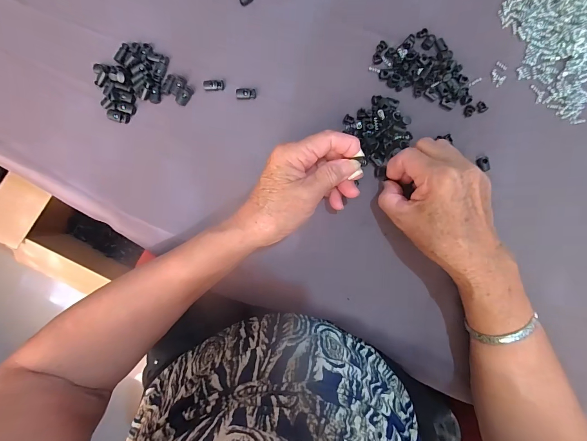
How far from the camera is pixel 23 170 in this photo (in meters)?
0.313

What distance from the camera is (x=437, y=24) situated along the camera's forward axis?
0.334 m

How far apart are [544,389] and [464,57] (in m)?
0.332

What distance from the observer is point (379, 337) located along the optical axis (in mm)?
307

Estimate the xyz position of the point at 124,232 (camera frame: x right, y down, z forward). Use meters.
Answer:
(-0.176, 0.013, 0.311)

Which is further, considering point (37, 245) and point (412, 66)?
point (37, 245)

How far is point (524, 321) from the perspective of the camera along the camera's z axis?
0.244 meters

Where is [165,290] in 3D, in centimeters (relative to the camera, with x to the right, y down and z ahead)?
(-11.2, 6.1, 25.9)

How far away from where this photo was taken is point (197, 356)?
32.8 centimetres

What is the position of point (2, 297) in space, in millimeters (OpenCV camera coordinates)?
(-899, 240, 921)

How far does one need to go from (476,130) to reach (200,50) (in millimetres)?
316

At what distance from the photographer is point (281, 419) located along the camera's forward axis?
240 millimetres

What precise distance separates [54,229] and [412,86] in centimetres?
79.4

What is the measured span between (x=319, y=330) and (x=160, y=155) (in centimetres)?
25.7

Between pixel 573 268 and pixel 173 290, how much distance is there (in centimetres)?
41.4

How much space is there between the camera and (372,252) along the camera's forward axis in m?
0.309

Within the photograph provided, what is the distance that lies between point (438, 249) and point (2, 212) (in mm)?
845

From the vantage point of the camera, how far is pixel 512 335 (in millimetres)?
244

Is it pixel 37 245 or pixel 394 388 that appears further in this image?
pixel 37 245

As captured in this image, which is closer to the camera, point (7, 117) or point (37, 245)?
point (7, 117)

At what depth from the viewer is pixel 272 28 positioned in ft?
1.094
